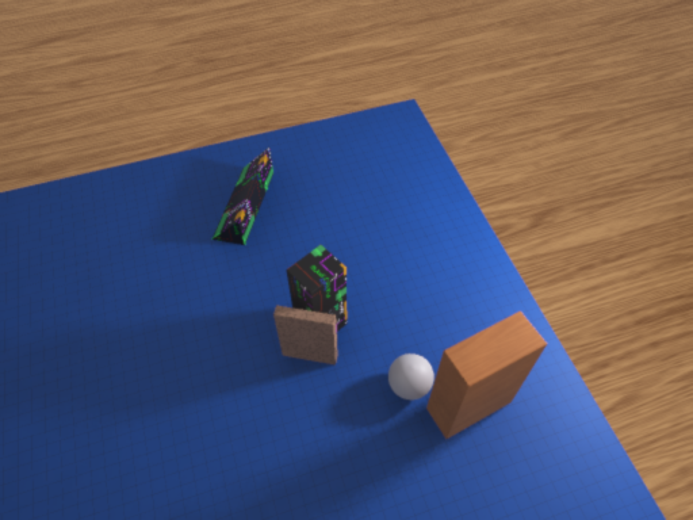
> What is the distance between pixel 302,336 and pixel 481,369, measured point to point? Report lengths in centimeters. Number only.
23.2
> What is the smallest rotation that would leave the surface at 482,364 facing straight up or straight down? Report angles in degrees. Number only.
0
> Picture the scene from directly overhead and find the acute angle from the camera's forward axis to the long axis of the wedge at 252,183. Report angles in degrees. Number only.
13
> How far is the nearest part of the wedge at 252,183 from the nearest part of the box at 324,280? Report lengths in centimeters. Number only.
16.0
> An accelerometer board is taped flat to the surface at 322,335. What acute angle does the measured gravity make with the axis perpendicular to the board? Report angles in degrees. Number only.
90
